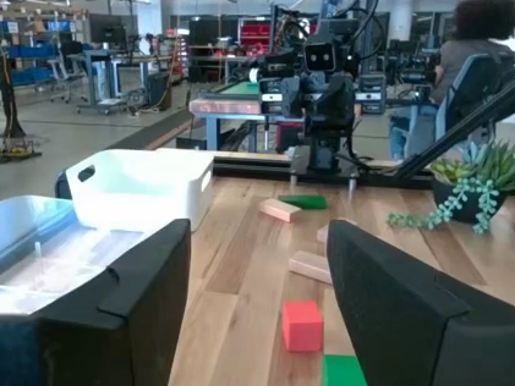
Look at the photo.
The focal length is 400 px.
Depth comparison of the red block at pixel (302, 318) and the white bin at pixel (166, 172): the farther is the white bin.
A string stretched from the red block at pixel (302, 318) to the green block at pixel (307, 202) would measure 13 inches.
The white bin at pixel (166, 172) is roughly 8 inches across.
